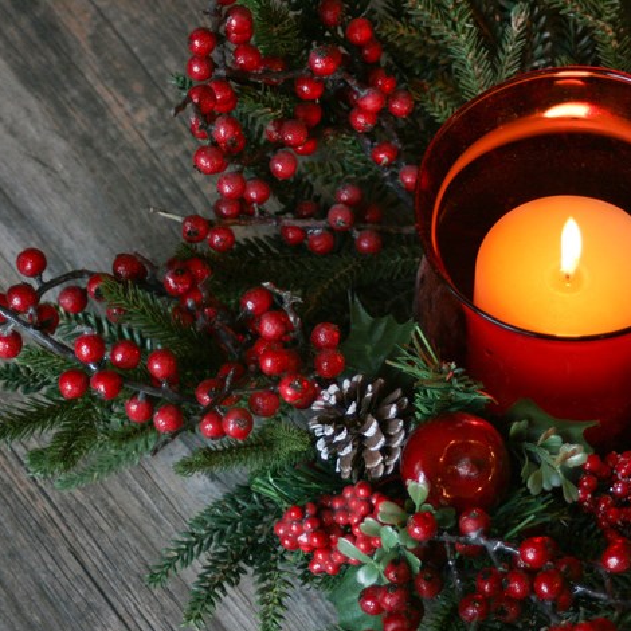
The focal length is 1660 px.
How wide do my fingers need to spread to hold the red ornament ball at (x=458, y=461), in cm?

4 centimeters

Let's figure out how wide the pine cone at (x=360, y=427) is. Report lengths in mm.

41 millimeters

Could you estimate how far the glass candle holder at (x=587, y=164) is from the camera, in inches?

27 inches

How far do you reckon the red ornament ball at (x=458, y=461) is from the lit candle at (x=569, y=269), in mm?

91 millimeters

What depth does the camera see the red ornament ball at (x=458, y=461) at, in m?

0.62 meters

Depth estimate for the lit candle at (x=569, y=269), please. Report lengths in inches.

26 inches

